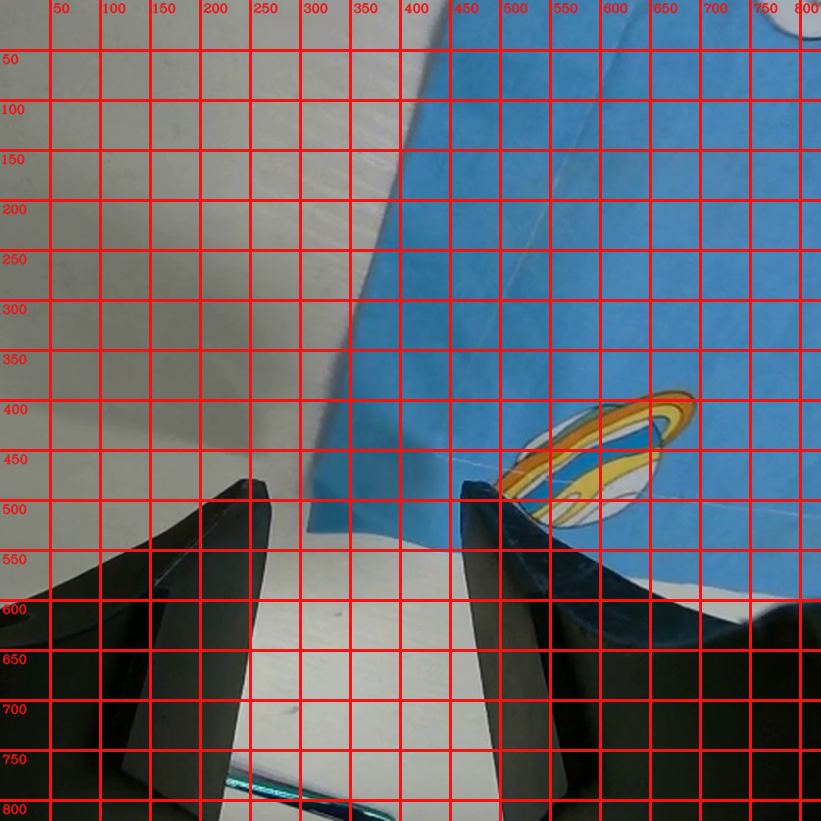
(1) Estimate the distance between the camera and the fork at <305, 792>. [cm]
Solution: roughly 23.3 centimetres
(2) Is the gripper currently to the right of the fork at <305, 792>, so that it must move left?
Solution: yep
